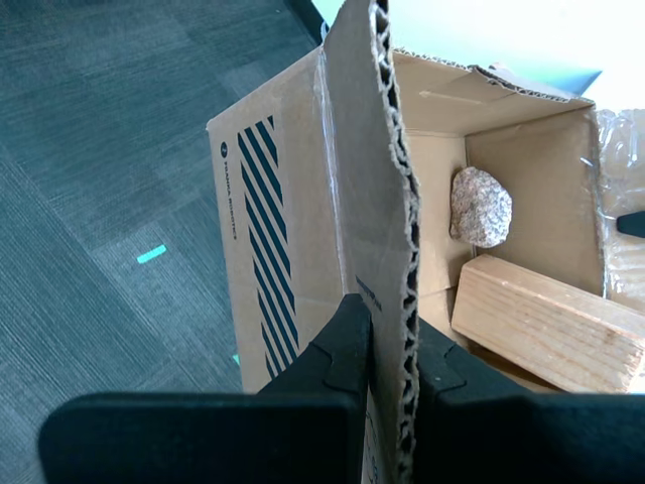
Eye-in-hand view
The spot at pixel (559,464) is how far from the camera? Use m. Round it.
roughly 0.04 meters
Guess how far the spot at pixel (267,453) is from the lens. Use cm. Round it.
roughly 4 centimeters
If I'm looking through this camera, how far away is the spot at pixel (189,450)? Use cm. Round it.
roughly 4 centimeters
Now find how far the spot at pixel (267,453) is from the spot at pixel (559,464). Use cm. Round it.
roughly 3 centimeters
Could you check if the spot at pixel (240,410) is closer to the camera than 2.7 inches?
yes
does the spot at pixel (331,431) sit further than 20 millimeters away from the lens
yes
